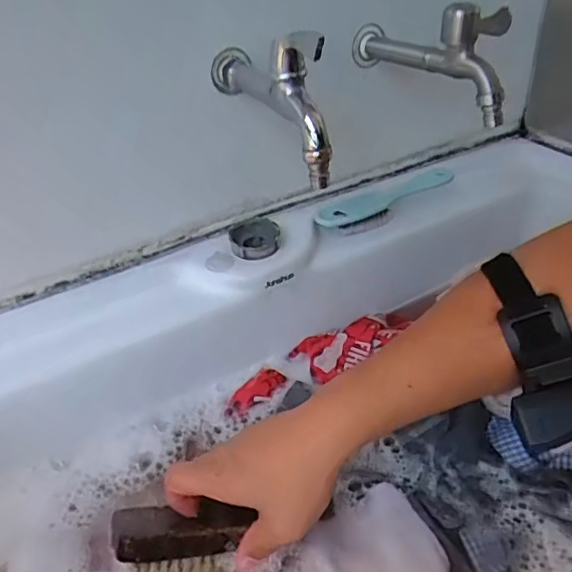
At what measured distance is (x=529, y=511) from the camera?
426mm

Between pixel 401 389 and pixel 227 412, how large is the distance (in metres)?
0.229

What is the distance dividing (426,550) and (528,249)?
0.233m

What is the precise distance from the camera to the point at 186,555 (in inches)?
15.83

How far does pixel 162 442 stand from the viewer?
507mm

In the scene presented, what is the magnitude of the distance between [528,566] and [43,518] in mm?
381

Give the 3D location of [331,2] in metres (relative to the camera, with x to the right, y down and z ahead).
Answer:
(0.047, -0.293, 0.573)

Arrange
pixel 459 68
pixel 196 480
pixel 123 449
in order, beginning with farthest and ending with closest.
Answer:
pixel 123 449 → pixel 459 68 → pixel 196 480

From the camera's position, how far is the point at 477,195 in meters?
0.654

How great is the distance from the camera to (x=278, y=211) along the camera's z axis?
23.70 inches

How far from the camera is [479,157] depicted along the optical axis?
27.58 inches

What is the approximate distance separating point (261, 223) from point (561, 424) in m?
0.338

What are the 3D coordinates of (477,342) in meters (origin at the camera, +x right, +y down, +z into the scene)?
(0.118, 0.035, 0.342)

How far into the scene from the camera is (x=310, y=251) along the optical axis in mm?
561

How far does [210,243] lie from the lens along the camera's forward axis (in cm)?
56.6

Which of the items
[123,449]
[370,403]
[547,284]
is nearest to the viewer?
[547,284]

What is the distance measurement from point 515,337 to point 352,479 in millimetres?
206

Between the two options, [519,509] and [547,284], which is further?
[519,509]

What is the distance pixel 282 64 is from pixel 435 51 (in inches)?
6.40

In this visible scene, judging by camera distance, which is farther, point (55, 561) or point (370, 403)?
point (55, 561)

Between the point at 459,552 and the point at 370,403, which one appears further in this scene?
the point at 459,552

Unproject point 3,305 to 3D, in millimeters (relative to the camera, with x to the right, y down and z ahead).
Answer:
(-258, 18, 505)

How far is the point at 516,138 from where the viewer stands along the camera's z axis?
742mm
